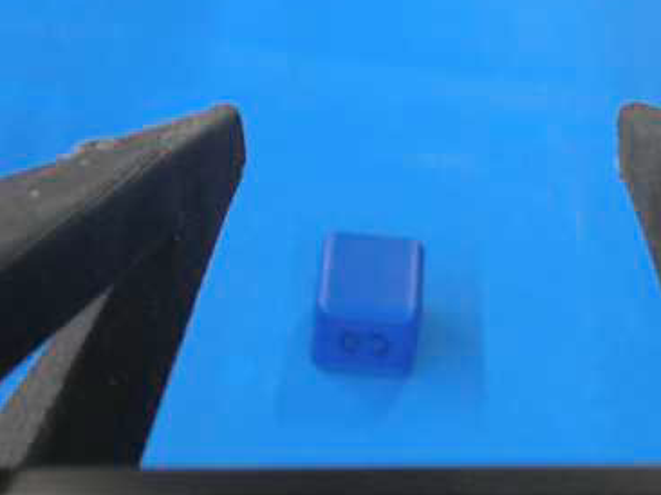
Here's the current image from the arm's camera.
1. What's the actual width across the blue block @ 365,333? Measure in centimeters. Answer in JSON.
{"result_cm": 3.9}
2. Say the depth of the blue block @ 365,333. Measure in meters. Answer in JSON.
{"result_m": 0.444}
